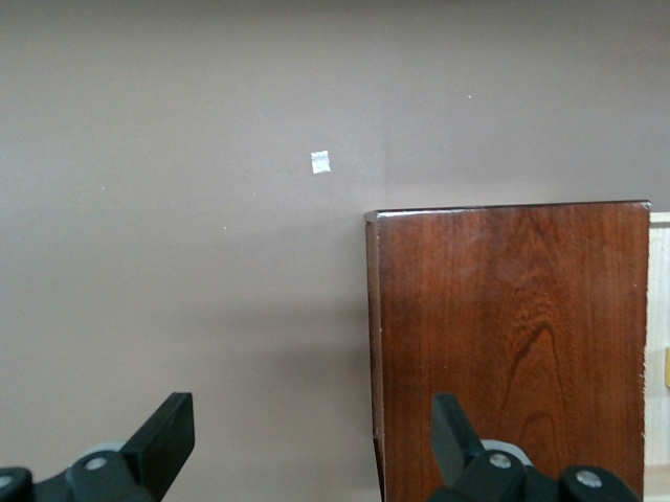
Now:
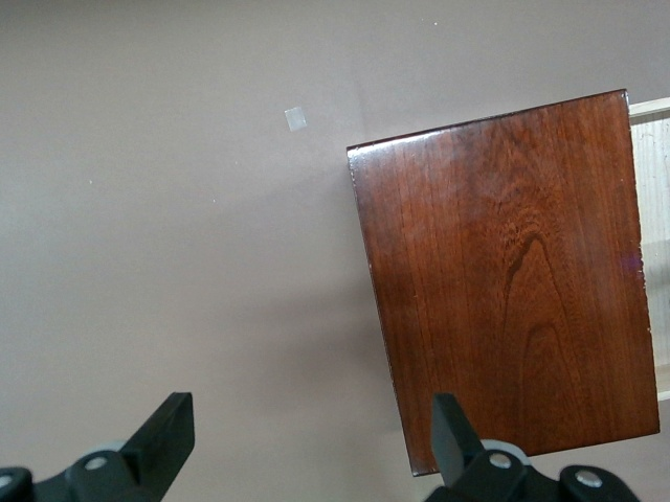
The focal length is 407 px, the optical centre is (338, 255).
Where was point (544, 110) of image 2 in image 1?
[571, 207]
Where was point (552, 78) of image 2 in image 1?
[570, 167]
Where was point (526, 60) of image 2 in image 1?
[548, 145]
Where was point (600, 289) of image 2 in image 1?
[601, 387]
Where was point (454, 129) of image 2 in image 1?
[483, 210]
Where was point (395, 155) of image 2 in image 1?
[423, 226]
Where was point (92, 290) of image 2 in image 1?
[82, 297]
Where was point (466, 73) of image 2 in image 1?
[491, 148]
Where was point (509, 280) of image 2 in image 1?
[514, 365]
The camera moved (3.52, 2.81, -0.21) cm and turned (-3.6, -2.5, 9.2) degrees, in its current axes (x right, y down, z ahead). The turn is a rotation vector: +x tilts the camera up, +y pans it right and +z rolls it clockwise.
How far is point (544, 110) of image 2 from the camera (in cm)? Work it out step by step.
Same point in image 1: (571, 207)
Lens distortion: small
Without the rotation = (571, 207) rotated by (3.6, 2.5, -9.2) degrees = (585, 140)
Disparity in x = 585 − 544 = 41 px
Pixels from centre = 585 − 338 = 247 px
Depth = (focal length × move right − pixels from centre × move ahead) / disparity = (407 × 3.52 − 247 × (-0.21)) / 41 = (1432.64 − (-51.87)) / 41 = 1484.51 / 41 = 36.2 cm
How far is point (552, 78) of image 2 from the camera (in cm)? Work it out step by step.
Same point in image 1: (570, 167)
Lens distortion: small
Without the rotation = (570, 167) rotated by (3.6, 2.5, -9.2) degrees = (579, 98)
Disparity in x = 579 − 552 = 27 px
Pixels from centre = 579 − 338 = 241 px
Depth = (focal length × move right − pixels from centre × move ahead) / disparity = (407 × 3.52 − 241 × (-0.21)) / 27 = (1432.64 − (-50.61)) / 27 = 1483.25 / 27 = 54.9 cm
